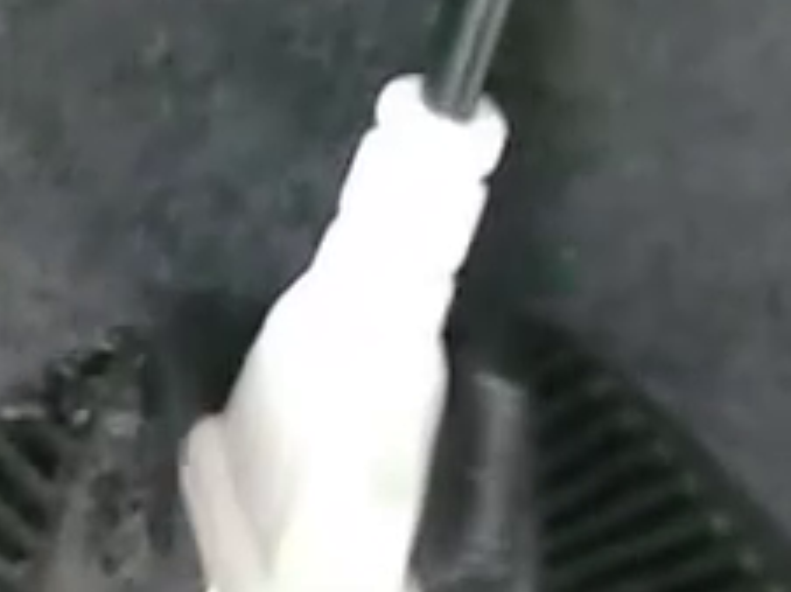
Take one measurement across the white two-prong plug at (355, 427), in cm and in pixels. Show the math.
Actual size ≈ 1.6 cm
Endpoints: (224, 404), (434, 441)
Size in pixels = √((434 - 224)² + (441 - 404)²) = 213 px
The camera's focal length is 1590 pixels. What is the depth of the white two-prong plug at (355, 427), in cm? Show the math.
Distance from the camera = focal length · actual size / size in pixels = 1590 · 1.6 / 213 = 11.9 cm
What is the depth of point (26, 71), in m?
0.112
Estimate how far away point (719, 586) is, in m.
0.097
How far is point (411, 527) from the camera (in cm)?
11.5
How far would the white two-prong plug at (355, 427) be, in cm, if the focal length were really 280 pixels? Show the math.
Distance from the camera = focal length · actual size / size in pixels = 280 · 1.6 / 213 = 2.1 cm
